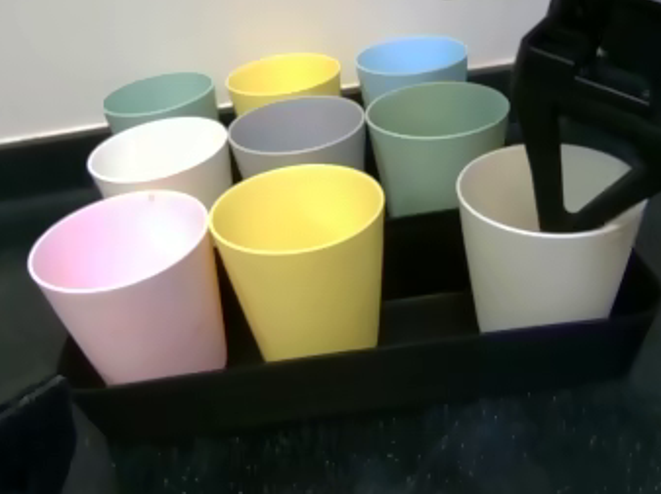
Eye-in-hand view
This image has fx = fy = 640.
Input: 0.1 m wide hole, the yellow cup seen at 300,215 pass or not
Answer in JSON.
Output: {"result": true}
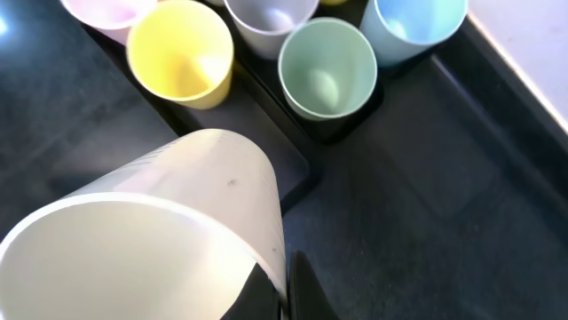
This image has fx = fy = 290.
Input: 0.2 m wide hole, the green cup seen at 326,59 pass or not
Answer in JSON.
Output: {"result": true}
